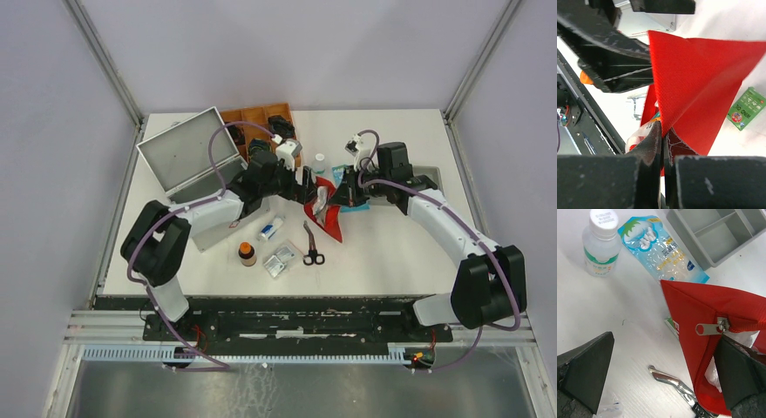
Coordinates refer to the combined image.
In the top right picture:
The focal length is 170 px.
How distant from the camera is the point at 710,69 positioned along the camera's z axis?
0.451 ft

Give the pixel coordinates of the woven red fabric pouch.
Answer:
(709,82)

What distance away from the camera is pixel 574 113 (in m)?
0.52

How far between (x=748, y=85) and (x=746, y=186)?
0.26 m

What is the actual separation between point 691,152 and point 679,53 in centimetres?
7.5

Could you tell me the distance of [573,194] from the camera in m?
0.03

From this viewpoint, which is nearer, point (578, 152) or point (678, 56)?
point (678, 56)

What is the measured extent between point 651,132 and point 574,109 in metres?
0.48

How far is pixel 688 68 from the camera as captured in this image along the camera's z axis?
0.412 ft

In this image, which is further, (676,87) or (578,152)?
(578,152)

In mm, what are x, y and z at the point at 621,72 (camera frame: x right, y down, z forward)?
(-35, -28, 148)

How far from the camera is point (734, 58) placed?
0.498 feet

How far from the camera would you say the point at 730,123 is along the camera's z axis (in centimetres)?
26.9

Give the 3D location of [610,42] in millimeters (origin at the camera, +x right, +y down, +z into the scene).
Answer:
(-34, -41, 112)

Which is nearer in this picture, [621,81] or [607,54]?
[607,54]

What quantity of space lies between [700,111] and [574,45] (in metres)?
0.12

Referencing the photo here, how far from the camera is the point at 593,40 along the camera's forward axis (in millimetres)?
103

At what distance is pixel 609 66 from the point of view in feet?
0.48
